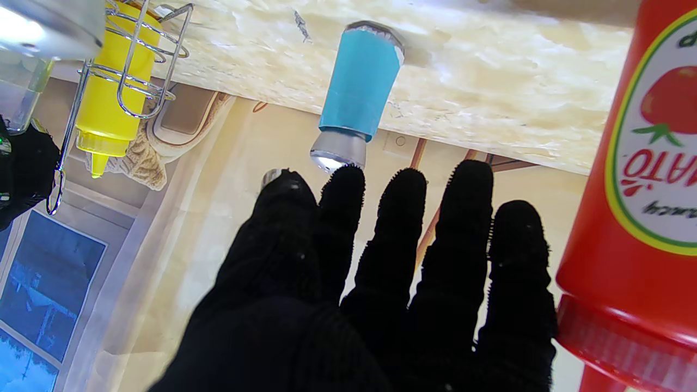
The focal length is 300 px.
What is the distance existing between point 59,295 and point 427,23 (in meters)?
0.715

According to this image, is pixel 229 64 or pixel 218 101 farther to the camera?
pixel 218 101

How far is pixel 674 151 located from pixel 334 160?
5.79 inches

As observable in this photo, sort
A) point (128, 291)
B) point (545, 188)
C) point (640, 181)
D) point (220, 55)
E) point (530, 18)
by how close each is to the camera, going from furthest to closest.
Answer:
point (128, 291) > point (545, 188) > point (220, 55) > point (530, 18) > point (640, 181)

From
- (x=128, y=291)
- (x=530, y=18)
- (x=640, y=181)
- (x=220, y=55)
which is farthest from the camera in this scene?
(x=128, y=291)

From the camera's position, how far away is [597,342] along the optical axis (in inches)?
3.63

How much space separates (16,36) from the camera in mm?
68

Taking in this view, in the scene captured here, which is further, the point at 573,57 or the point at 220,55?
the point at 220,55

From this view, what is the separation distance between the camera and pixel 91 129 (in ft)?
0.852

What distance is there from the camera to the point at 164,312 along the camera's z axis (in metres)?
0.476

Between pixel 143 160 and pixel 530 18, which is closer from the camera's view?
pixel 530 18

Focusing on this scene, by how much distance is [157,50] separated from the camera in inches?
10.82

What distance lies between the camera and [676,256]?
80 millimetres

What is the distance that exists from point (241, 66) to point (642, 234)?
36.5 centimetres

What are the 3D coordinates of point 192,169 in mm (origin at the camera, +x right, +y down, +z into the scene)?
(-263, -55, 510)

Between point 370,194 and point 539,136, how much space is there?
224 millimetres

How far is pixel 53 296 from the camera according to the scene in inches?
20.70

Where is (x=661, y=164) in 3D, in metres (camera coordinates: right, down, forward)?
(0.094, -0.011, 0.087)

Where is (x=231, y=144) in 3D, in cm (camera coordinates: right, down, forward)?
(-19.3, -9.7, 50.3)

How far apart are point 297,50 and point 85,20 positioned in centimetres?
19.7

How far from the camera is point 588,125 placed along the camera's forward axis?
0.722 feet

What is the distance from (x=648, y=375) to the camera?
8.4cm

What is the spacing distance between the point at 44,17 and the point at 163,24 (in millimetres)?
264
